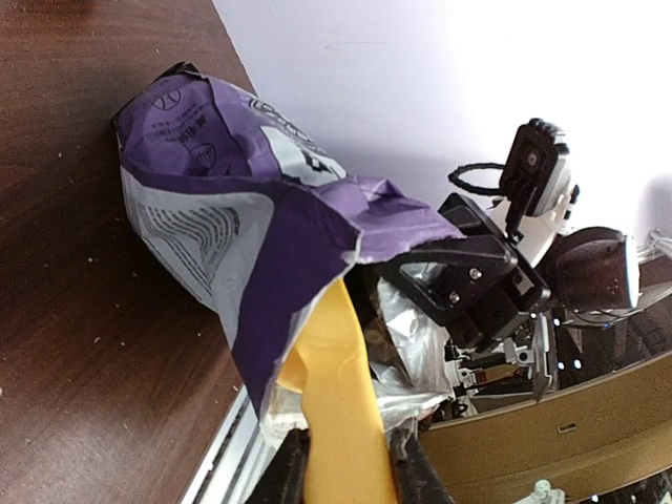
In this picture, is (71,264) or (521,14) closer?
(71,264)

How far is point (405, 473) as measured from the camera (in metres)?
0.069

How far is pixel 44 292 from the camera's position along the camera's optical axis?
0.587 feet

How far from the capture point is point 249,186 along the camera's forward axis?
14.2 centimetres

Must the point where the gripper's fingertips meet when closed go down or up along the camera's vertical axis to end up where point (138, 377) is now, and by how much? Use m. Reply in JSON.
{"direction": "down", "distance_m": 0.036}

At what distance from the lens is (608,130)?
21.94 inches

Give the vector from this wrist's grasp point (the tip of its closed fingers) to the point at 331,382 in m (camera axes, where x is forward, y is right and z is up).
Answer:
(0.011, -0.006, 0.016)

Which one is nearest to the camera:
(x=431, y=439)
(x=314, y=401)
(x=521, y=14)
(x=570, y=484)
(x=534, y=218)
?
(x=314, y=401)

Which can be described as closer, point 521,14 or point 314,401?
point 314,401

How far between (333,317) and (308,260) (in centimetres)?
2.2

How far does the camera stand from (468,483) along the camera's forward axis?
2216 millimetres

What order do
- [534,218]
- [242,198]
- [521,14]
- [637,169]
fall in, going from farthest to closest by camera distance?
1. [637,169]
2. [521,14]
3. [534,218]
4. [242,198]

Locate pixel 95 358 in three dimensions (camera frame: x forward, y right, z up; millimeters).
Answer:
(203, -179, -68)

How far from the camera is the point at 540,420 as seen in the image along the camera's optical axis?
234.2cm

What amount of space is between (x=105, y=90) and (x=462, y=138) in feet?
1.961

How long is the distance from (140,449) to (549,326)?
740mm

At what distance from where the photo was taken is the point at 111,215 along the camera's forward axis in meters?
0.252

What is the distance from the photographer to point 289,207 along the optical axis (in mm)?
131

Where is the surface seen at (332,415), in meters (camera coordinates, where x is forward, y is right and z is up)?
(0.092, -0.004, -0.042)

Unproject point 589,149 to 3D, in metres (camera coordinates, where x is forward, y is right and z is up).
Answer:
(0.584, 0.502, 0.232)

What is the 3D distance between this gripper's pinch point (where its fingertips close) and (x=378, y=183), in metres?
0.119

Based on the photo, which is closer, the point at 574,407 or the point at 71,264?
the point at 71,264

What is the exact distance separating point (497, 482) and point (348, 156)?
2.603m

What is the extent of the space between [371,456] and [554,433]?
294.2cm

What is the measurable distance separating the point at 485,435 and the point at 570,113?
8.695 feet

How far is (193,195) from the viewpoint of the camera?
0.160m

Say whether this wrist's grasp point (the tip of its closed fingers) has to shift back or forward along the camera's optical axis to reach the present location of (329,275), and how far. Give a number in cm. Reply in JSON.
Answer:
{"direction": "forward", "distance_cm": 2.0}
